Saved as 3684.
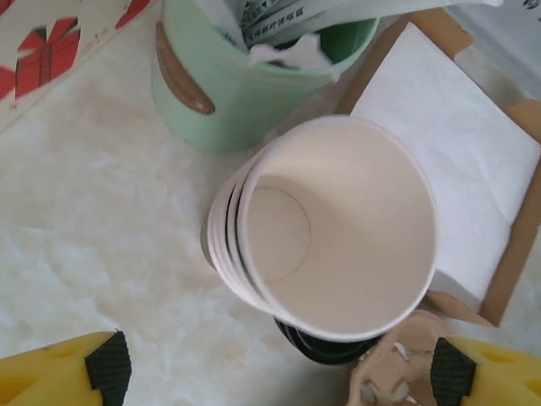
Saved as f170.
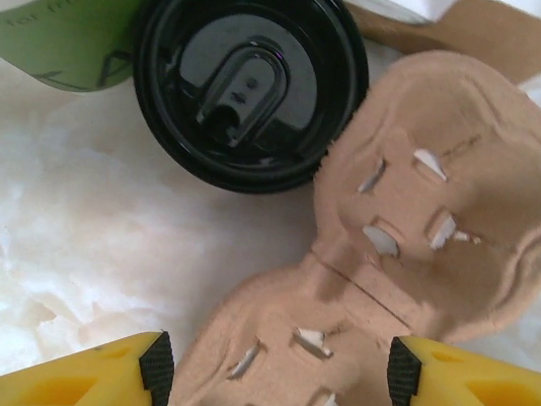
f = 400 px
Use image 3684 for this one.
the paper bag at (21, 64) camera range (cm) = 23.2
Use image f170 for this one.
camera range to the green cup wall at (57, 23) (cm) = 11.3
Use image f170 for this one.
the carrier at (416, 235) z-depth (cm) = 20.2
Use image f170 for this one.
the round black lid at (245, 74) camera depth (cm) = 16.4
